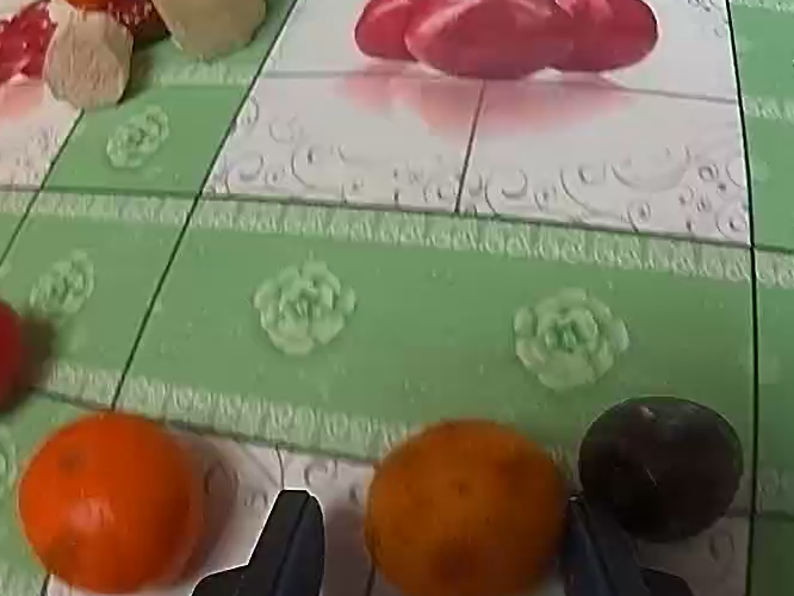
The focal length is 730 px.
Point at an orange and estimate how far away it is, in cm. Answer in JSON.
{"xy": [467, 513], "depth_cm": 10.3}
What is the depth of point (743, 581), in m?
0.116
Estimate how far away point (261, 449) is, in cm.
14.2
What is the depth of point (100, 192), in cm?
18.6
